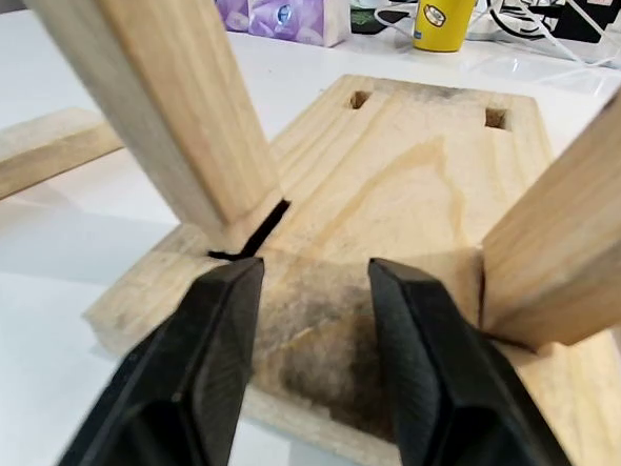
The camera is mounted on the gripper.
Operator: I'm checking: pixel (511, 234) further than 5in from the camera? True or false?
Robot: false
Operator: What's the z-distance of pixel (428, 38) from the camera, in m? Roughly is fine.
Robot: About 0.44m from the camera.
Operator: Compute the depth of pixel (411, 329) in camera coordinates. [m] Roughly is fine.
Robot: About 0.06m.
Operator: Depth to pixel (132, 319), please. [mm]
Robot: Its depth is about 100mm.
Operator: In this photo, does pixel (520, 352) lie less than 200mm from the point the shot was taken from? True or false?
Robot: true
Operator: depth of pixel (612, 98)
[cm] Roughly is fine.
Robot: About 7cm.
